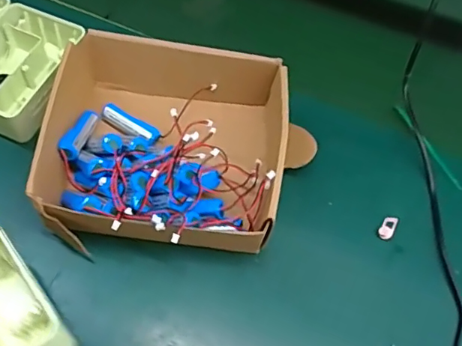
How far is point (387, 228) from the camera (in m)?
0.471
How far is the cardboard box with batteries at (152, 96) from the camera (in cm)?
48.0
